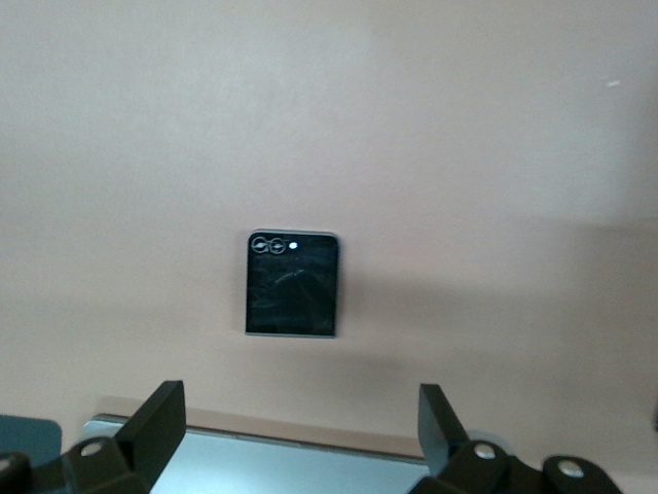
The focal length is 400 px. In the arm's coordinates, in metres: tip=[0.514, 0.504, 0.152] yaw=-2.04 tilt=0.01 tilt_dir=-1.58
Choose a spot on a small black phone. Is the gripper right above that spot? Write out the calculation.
Small black phone: at (292, 284)
Where the gripper would land: (313, 302)
Gap right in the image: about -0.017 m
Gap up in the image: about 0.015 m
Image right, in the arm's axes = (cos(yaw), sin(yaw)) = (cos(-2.04), sin(-2.04)) = (-0.452, -0.892)
Image up, in the arm's axes = (-sin(yaw), cos(yaw)) = (0.892, -0.452)
Move = gap right * image right + gap up * image up = -0.017 * (-0.452, -0.892) + 0.015 * (0.892, -0.452) = (0.021, 0.008) m
New position = tip + move = (0.514, 0.504) + (0.021, 0.008) = (0.535, 0.512) m
Distance to move = sqrt(0.021^2 + 0.008^2) = 0.022 m
Lined up (within 0.02 m)? 0.022 >= 0.02, so no
